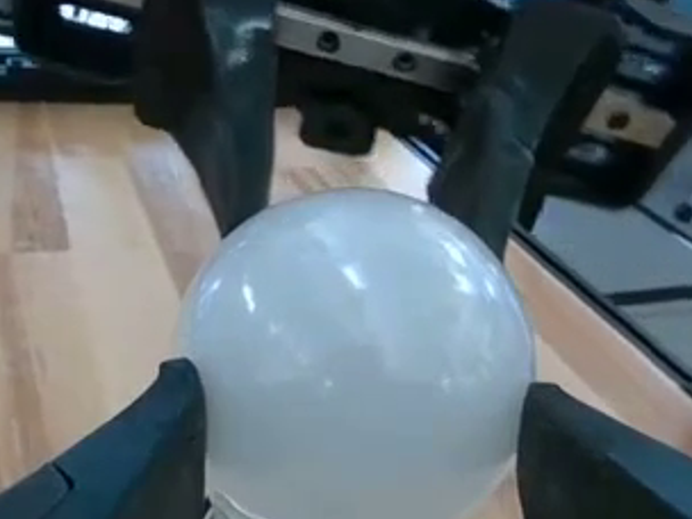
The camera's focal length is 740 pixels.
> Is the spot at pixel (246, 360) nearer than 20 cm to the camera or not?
Yep
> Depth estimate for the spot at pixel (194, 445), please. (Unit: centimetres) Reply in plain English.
Looks like 9.2 cm.
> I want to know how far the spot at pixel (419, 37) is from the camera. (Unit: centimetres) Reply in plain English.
Looks like 17.0 cm.
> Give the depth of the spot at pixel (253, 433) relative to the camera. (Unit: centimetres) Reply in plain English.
It's roughly 9.7 cm from the lens.
